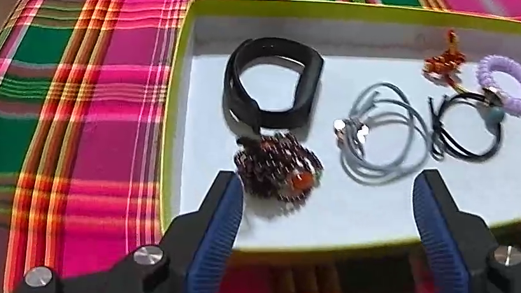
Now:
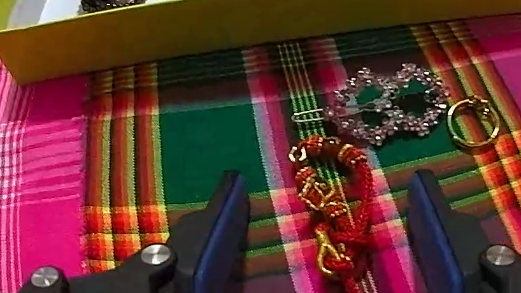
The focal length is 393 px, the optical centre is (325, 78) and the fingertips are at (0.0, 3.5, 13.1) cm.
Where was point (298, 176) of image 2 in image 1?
out of view
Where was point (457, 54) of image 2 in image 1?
out of view
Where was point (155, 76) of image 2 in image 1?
[336, 281]
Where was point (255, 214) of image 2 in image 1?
out of view
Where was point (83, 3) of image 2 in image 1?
[247, 186]
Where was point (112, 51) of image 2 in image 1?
[294, 257]
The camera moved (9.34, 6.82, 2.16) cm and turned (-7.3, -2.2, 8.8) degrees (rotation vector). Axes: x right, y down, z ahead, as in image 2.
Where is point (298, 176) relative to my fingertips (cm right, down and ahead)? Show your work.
Match in image 1: out of view, so can't triangulate
Depth by eye ≈ 12.8 cm
Right of the camera = (x − centre x) × depth / focal length = (298 − 325) × 12.8 / 393 = -0.9 cm
Down from the camera = (y − centre y) × depth / focal length = (176 − 78) × 12.8 / 393 = 3.2 cm
Offset = (right, down, depth) − fingertips = (-0.9, 3.2, 12.8) − (0.0, 3.5, 13.1) = (-0.9, -0.3, -0.3) cm
Would the fingertips close on that exact spot? yes
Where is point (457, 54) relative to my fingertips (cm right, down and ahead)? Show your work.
Match in image 1: out of view, so can't triangulate
Depth by eye ≈ 17.0 cm
Right of the camera ≈ 5.9 cm
Down from the camera ≈ -1.1 cm
Offset = (right, down, depth) − fingertips = (5.9, -1.1, 17.0) − (0.0, 3.5, 13.1) = (5.9, -4.6, 3.9) cm
Would the fingertips close on that exact spot? no
